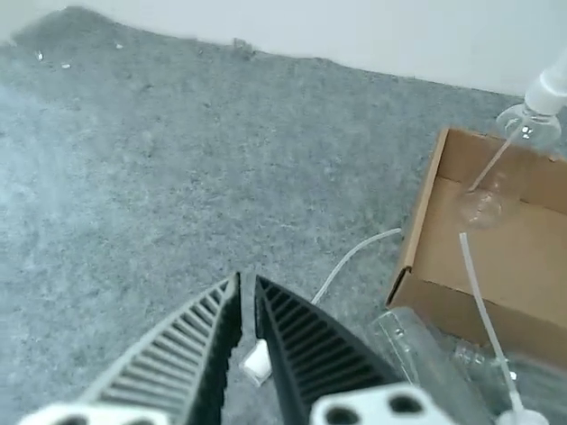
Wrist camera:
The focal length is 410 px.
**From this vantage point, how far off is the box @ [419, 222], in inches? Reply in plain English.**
Along the camera's viewing axis, the box @ [419, 222] is 10.2 inches out.

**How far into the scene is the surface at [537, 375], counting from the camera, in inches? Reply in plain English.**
The surface at [537, 375] appears at a camera distance of 9.3 inches.

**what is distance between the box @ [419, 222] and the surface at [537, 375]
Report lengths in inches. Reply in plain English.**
The actual distance between the box @ [419, 222] and the surface at [537, 375] is close to 4.4 inches.

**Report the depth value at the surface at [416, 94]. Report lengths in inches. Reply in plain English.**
Along the camera's viewing axis, the surface at [416, 94] is 14.9 inches out.

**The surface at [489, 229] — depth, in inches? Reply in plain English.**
The distance from the camera to the surface at [489, 229] is 12.2 inches.

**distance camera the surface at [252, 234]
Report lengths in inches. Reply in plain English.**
Looking through the camera, the surface at [252, 234] is about 11.5 inches away.

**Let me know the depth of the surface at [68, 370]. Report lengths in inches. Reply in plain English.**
The photo places the surface at [68, 370] at a depth of 9.4 inches.

